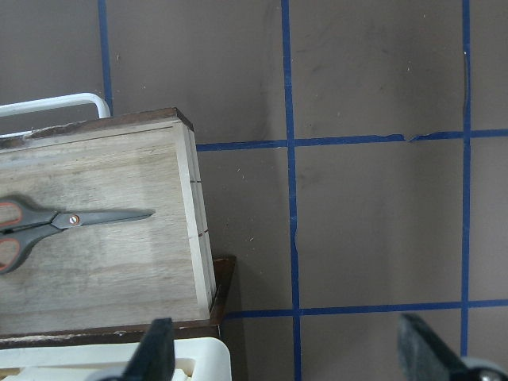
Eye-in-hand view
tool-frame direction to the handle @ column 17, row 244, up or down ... down
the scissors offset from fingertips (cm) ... left: 25.1, then up: 0.1, then forward: 21.8
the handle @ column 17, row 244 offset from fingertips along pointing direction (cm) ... 22.1
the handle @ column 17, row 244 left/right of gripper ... left
